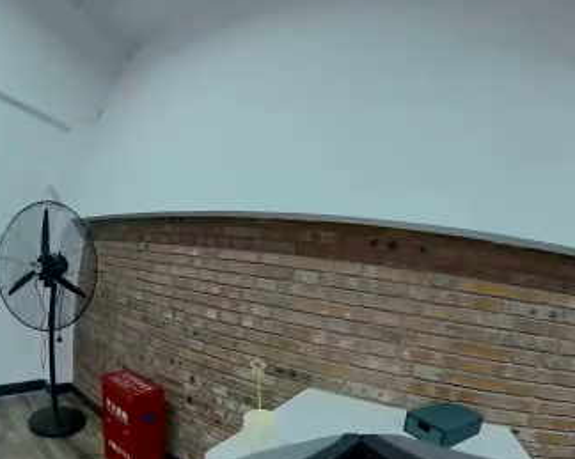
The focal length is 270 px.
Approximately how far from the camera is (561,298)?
629 millimetres

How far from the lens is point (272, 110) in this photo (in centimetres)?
129.1

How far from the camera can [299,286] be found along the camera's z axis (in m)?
1.106

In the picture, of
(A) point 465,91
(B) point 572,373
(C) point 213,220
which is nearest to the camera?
(B) point 572,373

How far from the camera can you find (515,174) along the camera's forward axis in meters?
0.736

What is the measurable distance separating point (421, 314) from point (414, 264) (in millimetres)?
191

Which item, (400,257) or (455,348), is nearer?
(455,348)

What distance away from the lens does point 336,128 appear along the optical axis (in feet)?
3.607

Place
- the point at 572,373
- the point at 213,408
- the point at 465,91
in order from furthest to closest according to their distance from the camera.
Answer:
the point at 213,408, the point at 465,91, the point at 572,373

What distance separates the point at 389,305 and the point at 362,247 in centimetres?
25.6

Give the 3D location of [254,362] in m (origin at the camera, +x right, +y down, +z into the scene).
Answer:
(-0.165, 0.572, 1.095)

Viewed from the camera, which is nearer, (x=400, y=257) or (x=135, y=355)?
(x=400, y=257)

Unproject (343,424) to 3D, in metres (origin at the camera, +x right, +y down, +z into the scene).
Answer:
(0.145, 0.570, 0.637)

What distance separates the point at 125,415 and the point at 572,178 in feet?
7.068

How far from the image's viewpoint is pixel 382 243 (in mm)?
1002

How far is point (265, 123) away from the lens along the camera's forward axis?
50.51 inches

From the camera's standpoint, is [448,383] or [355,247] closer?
[448,383]

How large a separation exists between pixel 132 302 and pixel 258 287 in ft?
3.142

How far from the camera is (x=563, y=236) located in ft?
1.975

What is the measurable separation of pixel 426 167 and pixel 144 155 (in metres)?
1.598

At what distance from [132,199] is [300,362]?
53.85 inches

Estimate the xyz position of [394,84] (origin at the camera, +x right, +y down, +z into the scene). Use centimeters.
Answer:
(40.9, -62.8, 105.5)

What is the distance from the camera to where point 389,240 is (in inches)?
39.14
